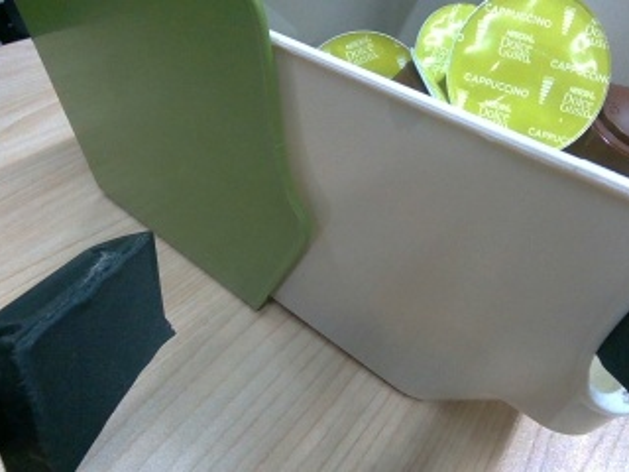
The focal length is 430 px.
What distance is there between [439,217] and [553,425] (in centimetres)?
5.8

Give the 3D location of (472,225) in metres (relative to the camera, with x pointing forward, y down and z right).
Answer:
(0.077, -0.002, 0.029)

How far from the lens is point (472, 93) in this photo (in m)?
0.13

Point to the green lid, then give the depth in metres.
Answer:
(179,128), 0.136 metres

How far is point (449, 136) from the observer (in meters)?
0.07

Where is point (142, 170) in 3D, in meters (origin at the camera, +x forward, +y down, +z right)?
(0.176, -0.027, -0.070)

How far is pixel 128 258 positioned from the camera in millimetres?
77

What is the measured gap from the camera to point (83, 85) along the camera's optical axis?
169 millimetres

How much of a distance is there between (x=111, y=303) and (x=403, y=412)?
0.12 m

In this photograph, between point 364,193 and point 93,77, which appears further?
point 93,77

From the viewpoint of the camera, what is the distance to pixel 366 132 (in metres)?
0.08

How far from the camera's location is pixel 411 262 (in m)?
0.09

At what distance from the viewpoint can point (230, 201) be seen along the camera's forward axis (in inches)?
5.51

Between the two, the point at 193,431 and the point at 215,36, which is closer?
the point at 215,36

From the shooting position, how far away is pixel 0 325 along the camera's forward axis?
2.29 inches

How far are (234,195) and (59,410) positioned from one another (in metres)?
0.08

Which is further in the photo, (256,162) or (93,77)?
(93,77)

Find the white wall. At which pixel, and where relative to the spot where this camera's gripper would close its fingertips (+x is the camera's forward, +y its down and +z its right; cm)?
[464, 266], offset (-2.9, -0.1, 1.6)

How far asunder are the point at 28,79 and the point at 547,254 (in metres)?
0.38
